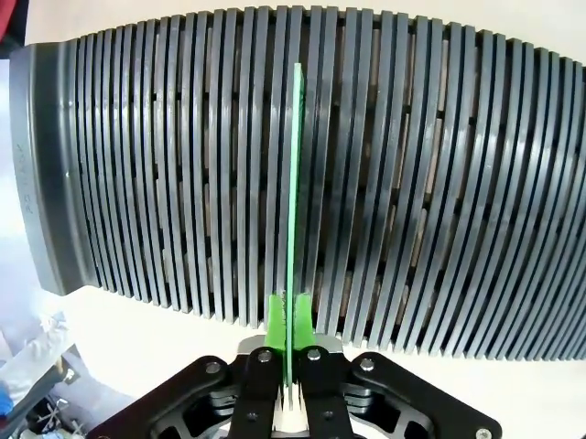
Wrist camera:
Prompt: So how far away from us is the rack @ (138,183) in this picture? Tell me briefly.
Response: Depth: 17.6 cm.

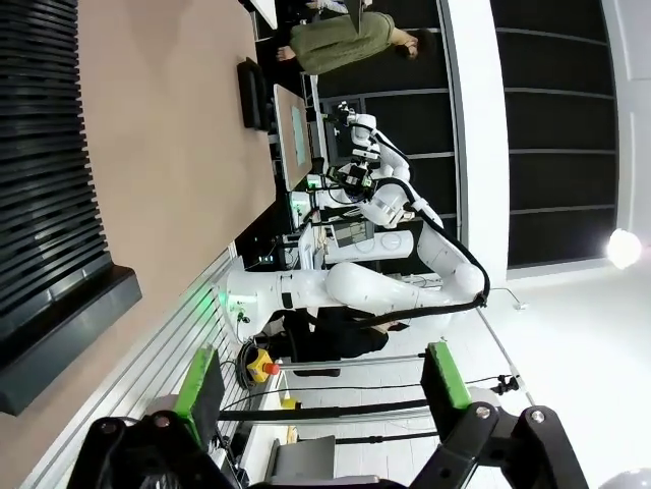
Prompt: So how far away from us is the spot at pixel (642,261) in this picture? Tell me briefly.
Response: Depth: 430.9 cm.

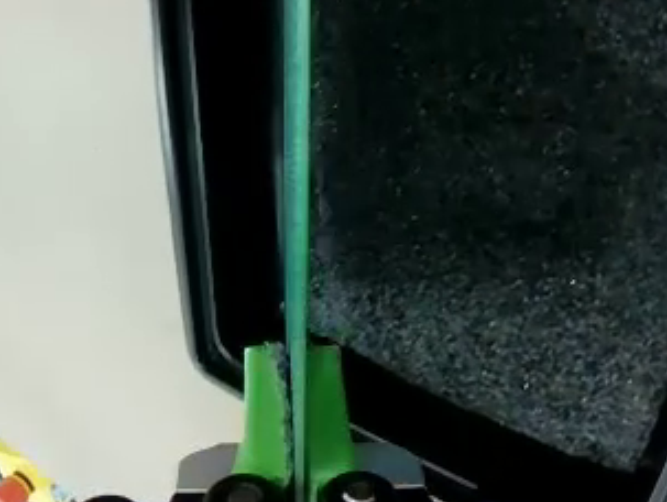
Prompt: So how far away from us is the spot at pixel (432,271) in this picture? Tell me briefly.
Response: Depth: 18.2 cm.

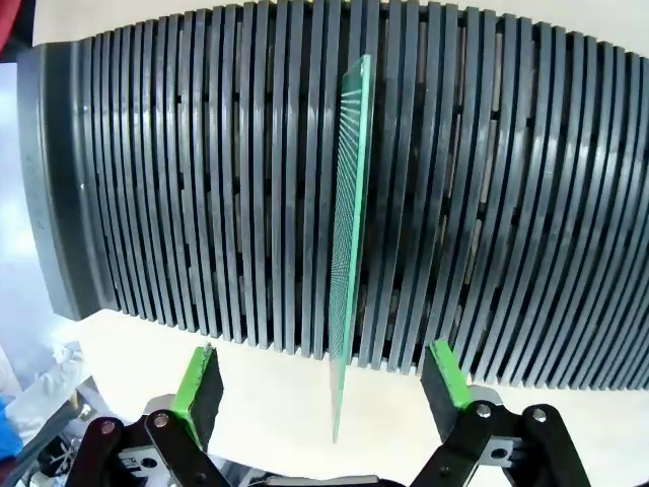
Prompt: So how far away from us is the black slotted rack @ (527,203) in this picture? Tell me briefly.
Response: Depth: 14.0 cm.

